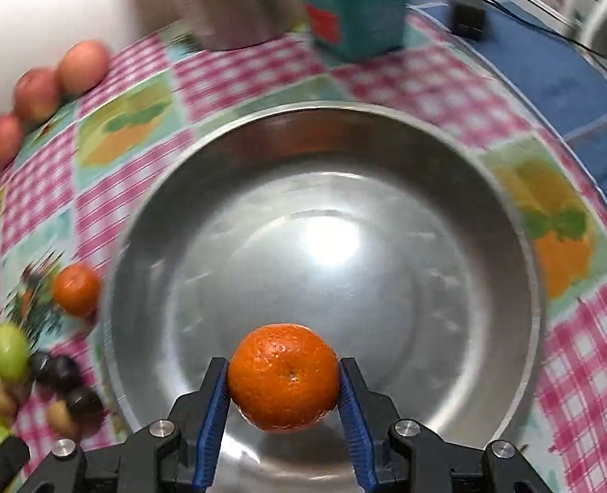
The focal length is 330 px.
The distance from the camera to the spot at (441, 332) is 15.8 cm.
The range from the camera to the spot at (95, 366) is 17.8 cm.
Of the spot at (347, 492) and the spot at (23, 211), the more remote from the camera is the spot at (23, 211).
The spot at (117, 199) is at a depth of 22.9 cm.
Of the spot at (373, 407) and the spot at (69, 423), the shallower in depth is the spot at (373, 407).
